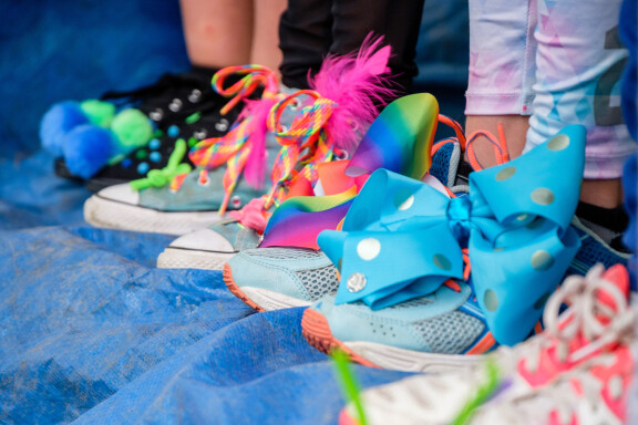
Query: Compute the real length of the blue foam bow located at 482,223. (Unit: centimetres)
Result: about 16.8 centimetres
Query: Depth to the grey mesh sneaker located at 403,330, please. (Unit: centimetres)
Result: about 63.3 centimetres
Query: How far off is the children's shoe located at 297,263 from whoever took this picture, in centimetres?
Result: about 72.5 centimetres
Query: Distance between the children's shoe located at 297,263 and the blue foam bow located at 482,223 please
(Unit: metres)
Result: about 0.152 metres
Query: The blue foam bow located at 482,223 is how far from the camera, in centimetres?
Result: about 65.3 centimetres
